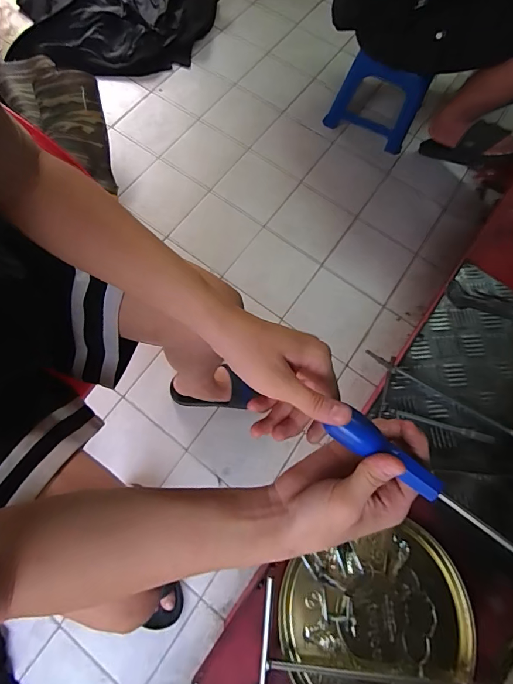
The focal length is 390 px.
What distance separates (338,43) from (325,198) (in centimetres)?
66.8

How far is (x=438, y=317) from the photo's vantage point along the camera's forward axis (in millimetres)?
741

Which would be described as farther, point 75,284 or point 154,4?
point 154,4

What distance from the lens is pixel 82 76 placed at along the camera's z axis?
3.021 feet

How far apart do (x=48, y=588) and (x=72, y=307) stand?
28.7 centimetres

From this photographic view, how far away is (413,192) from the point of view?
47.07 inches

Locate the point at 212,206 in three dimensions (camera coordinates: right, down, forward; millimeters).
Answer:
(-135, -412, 1104)

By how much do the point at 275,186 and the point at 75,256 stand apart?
3.015 feet

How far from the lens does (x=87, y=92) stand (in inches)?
37.11

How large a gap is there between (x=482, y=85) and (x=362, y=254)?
1.617 ft

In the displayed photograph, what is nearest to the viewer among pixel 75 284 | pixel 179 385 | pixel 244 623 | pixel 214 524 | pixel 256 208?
pixel 214 524

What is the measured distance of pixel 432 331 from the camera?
73.3cm

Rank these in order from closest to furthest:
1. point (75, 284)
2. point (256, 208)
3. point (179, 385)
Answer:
point (75, 284) → point (179, 385) → point (256, 208)

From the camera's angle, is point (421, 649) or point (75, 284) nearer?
point (75, 284)

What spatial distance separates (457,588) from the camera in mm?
644

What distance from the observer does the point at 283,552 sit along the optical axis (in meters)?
0.338

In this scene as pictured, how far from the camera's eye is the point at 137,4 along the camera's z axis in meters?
1.219

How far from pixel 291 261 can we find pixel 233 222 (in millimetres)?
203

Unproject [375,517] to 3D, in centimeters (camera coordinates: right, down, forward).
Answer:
(8.8, 12.8, 33.2)

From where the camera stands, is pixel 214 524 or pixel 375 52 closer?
pixel 214 524

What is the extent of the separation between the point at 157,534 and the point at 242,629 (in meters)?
0.334

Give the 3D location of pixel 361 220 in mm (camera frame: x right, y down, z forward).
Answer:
(310, -376, 1153)

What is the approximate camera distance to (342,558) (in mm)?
627
